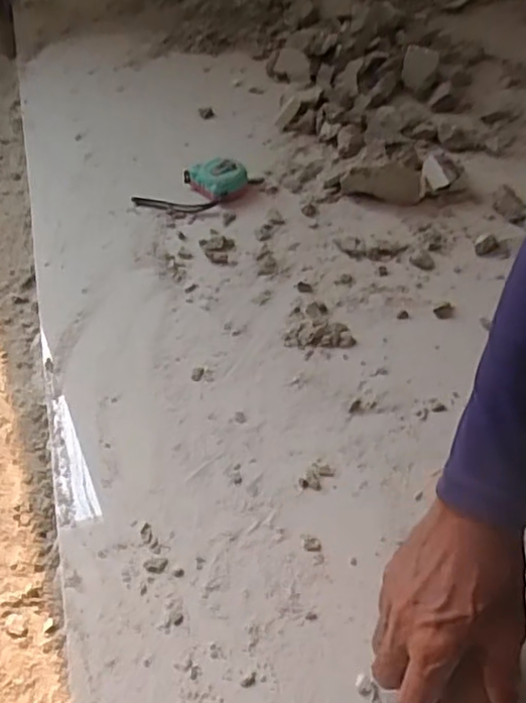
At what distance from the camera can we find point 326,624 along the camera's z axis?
0.51 meters

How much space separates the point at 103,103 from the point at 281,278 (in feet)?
1.64

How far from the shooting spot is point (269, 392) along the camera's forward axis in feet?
2.17

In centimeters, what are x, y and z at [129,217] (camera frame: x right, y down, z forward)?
(-17.5, -17.4, 86.8)

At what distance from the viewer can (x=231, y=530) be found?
0.56 metres

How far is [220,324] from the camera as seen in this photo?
73.1 cm

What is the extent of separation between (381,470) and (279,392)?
12.7cm

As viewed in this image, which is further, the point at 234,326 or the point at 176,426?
the point at 234,326

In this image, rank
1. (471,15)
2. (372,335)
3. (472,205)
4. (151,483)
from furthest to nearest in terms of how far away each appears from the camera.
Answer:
(471,15)
(472,205)
(372,335)
(151,483)

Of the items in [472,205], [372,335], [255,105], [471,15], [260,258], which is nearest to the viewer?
[372,335]

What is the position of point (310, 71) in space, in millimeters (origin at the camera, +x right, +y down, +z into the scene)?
(77, -458, 1116)

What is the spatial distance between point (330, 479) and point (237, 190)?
1.467 ft

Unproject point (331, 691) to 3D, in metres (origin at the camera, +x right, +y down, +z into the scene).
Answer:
(0.049, 0.243, 0.471)

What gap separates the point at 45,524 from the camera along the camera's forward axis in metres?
0.58

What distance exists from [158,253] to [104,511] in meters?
0.35

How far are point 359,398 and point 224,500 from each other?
0.568 ft

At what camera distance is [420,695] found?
420mm

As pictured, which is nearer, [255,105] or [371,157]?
[371,157]

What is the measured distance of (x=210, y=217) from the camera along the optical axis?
2.817 ft

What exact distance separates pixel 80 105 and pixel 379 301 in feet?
1.95

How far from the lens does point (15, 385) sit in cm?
70.8

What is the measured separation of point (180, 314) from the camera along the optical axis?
0.74 meters

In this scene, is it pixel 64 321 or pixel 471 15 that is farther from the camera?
pixel 471 15
